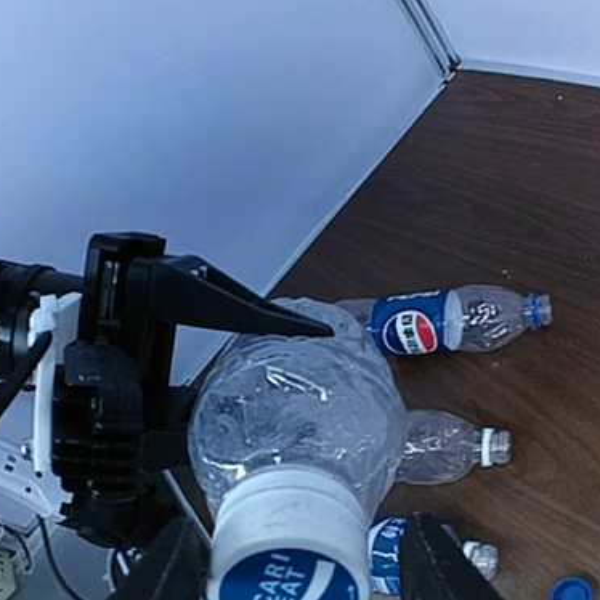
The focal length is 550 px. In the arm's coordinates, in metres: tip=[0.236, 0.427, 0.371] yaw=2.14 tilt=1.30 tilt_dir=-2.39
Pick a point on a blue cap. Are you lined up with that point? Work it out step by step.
Blue cap: pixel (575, 592)
Going straight down, the gripper lands at: (300, 543)
Error right in the picture ~ 0.006 m
Error up in the picture ~ 0.027 m, after correcting for the viewing angle (in raw pixels, the point is below the landing spot)
Picture right, in the arm's axes = (cos(yaw), sin(yaw)) = (cos(2.14), sin(2.14)) = (-0.539, 0.842)
Picture up, in the arm's axes = (-sin(yaw), cos(yaw)) = (-0.842, -0.539)
Move = error right * picture right + error up * picture up = 0.006 * (-0.539, 0.842) + 0.027 * (-0.842, -0.539) = (-0.026, -0.010) m
Target = tip + move = (0.236, 0.427) + (-0.026, -0.010) = (0.210, 0.417) m
Length of the move = sqrt((-0.026)**2 + (-0.010)**2) = 0.028 m
Lined up (within 0.02 m)? 0.028 >= 0.02, so no
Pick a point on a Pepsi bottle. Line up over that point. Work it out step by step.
Pepsi bottle: pixel (474, 318)
Going straight down, the gripper lands at: (300, 543)
Error right in the picture ~ -0.012 m, after correcting for the viewing angle (in raw pixels, the point is right of the landing spot)
Error up in the picture ~ 0.273 m
Picture right, in the arm's axes = (cos(yaw), sin(yaw)) = (cos(2.14), sin(2.14)) = (-0.539, 0.842)
Picture up, in the arm's axes = (-sin(yaw), cos(yaw)) = (-0.842, -0.539)
Move = error right * picture right + error up * picture up = -0.012 * (-0.539, 0.842) + 0.273 * (-0.842, -0.539) = (-0.223, -0.157) m
Target = tip + move = (0.236, 0.427) + (-0.223, -0.157) = (0.013, 0.270) m
Length of the move = sqrt((-0.223)**2 + (-0.157)**2) = 0.273 m
Lined up already (within 0.02 m)? 0.273 >= 0.02, so no
